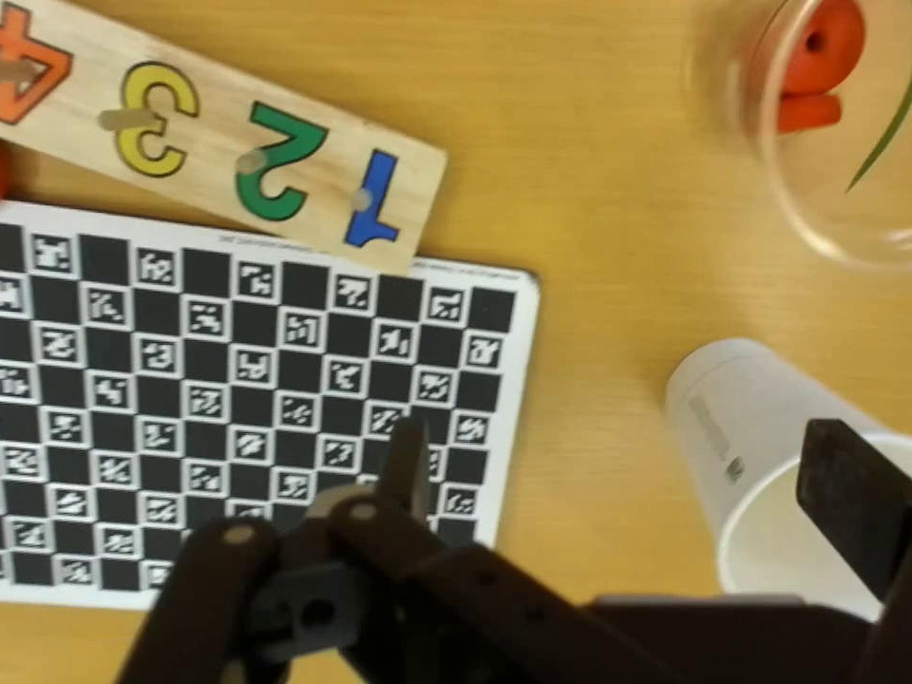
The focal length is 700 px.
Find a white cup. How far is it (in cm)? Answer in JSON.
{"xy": [720, 428], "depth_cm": 27.0}
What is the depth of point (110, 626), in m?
0.372
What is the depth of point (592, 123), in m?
0.279
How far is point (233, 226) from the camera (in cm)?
28.5
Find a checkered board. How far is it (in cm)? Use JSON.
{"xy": [159, 408], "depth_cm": 30.9}
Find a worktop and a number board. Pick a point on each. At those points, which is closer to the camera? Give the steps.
Worktop: pixel (586, 189), depth ≈ 29.1 cm
Number board: pixel (207, 161), depth ≈ 26.1 cm
Comparison: 26.1 < 29.1
Closer: number board
